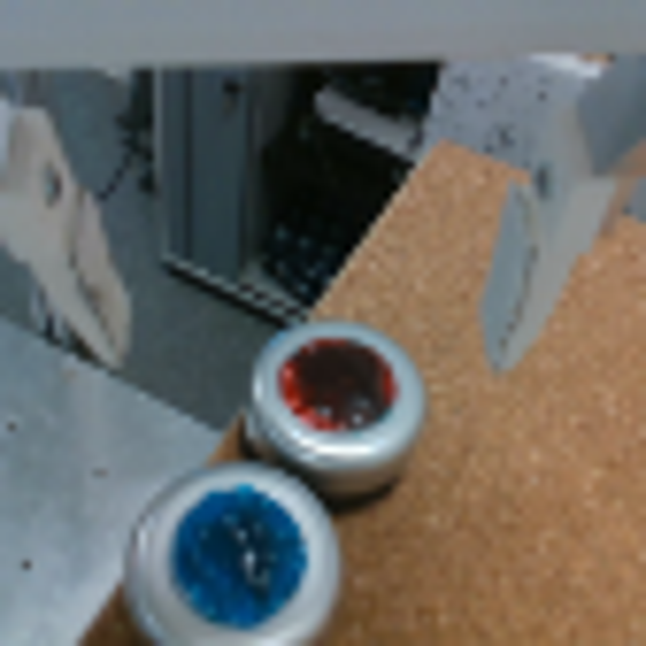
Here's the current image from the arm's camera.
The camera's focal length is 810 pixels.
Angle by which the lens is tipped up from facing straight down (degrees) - 39 deg
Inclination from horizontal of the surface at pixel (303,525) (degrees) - 17 deg
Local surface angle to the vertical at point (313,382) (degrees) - 88 deg
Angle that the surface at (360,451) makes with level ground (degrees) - 29 deg
